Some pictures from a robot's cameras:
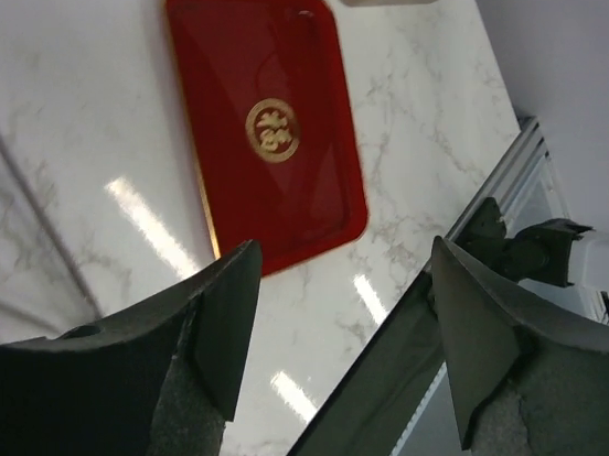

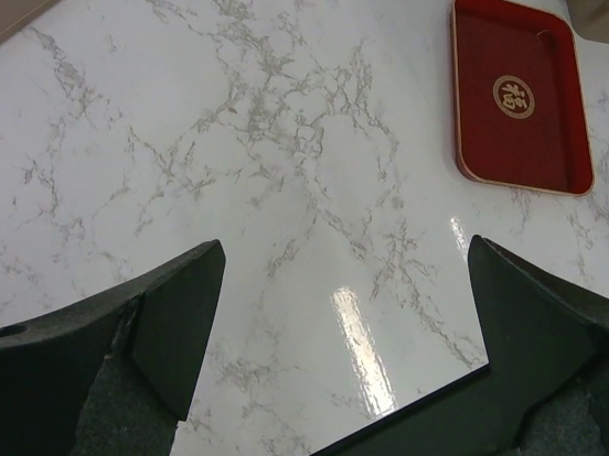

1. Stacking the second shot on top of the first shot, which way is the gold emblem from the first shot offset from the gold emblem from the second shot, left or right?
Left
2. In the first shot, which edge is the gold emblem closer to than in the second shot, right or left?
Left
